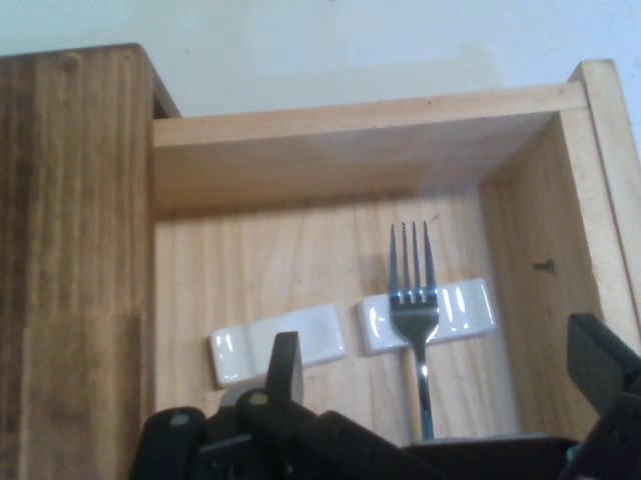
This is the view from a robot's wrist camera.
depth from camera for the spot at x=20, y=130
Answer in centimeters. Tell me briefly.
The spot at x=20, y=130 has a depth from the camera of 28.1 cm.
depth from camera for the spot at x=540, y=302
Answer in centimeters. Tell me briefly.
The depth of the spot at x=540, y=302 is 34.0 cm.
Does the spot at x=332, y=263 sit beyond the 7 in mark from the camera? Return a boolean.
true
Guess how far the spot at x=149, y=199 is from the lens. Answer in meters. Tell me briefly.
The camera sees the spot at x=149, y=199 at a depth of 0.275 m.
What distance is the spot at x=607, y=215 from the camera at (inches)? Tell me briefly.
The spot at x=607, y=215 has a depth from the camera of 11.2 in.
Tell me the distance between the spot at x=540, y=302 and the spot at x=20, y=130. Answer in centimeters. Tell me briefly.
Between the spot at x=540, y=302 and the spot at x=20, y=130, the distance is 28.0 cm.
